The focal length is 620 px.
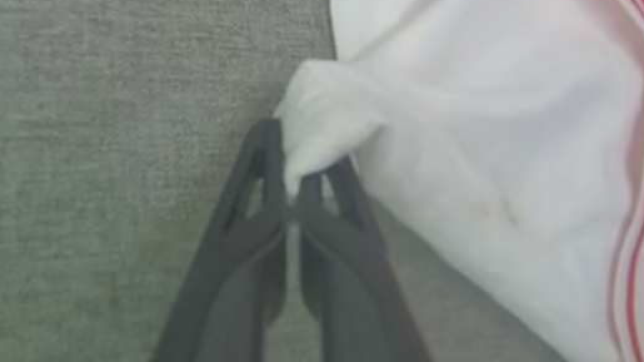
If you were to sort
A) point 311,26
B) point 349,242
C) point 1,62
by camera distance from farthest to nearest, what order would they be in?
1. point 311,26
2. point 1,62
3. point 349,242

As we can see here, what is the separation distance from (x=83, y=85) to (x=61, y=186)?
1.8 cm

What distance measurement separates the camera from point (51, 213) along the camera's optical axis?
10.8 cm

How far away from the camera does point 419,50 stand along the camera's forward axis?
0.416 ft

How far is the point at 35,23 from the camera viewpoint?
10.6cm

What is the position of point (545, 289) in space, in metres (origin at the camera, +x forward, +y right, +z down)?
(0.136, 0.048, 0.023)

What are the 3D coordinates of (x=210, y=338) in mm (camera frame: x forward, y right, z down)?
(66, -12, 16)

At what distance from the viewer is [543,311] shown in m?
0.137

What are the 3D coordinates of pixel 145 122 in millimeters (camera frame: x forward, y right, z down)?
(113, -33, -11)

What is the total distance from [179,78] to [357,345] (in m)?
0.066

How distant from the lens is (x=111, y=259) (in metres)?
0.112

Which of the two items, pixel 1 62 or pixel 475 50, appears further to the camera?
pixel 475 50

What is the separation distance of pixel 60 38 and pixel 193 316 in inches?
2.57

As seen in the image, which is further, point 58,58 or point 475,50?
point 475,50

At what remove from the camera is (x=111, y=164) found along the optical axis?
0.111 metres

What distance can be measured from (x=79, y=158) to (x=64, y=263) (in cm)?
1.8

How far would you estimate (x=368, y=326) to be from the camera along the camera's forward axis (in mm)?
70

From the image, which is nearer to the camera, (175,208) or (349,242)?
(349,242)

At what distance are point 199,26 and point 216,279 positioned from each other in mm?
62

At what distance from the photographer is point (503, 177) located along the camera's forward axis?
13.3cm

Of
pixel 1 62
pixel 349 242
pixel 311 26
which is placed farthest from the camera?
pixel 311 26

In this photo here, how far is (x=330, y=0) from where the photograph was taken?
4.97 inches
